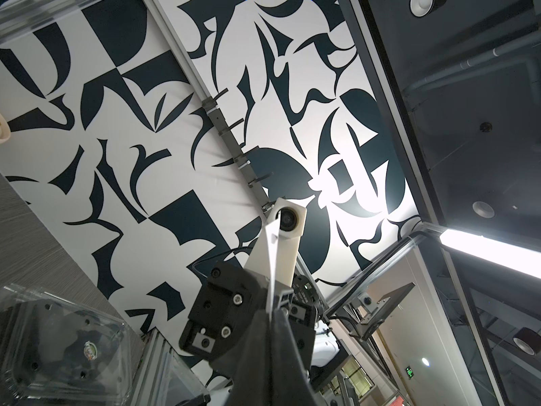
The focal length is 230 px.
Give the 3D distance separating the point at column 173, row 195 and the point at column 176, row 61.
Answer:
32.6 centimetres
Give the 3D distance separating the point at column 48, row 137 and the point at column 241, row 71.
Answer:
49.7 centimetres
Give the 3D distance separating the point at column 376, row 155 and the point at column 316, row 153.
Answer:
22.1 centimetres
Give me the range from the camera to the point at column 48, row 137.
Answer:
51.8 centimetres
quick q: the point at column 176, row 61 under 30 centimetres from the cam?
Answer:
no
